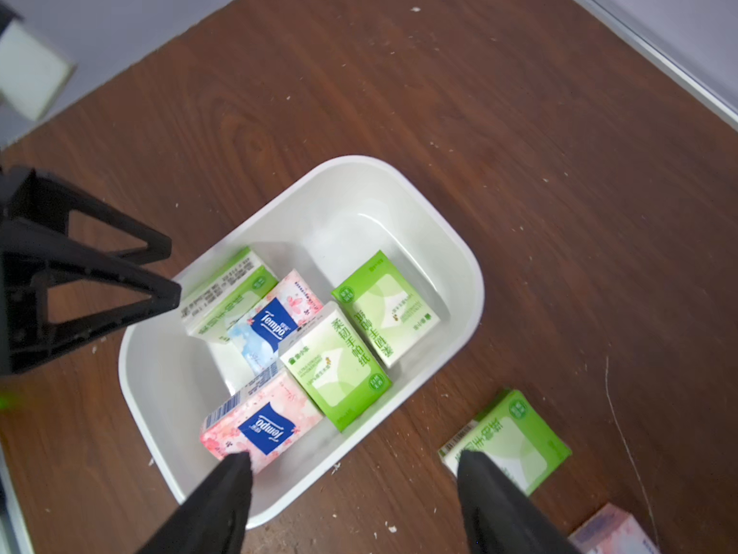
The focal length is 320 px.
In the camera image, which side of the box near (324,353) is the hand on: right or left?
Right.
which direction should the gripper slide sideways so it gets farther from the green packet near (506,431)?
Left.
Would the gripper fingertips overshoot the green packet given a forward move of 200 mm? Yes or no?
Yes.
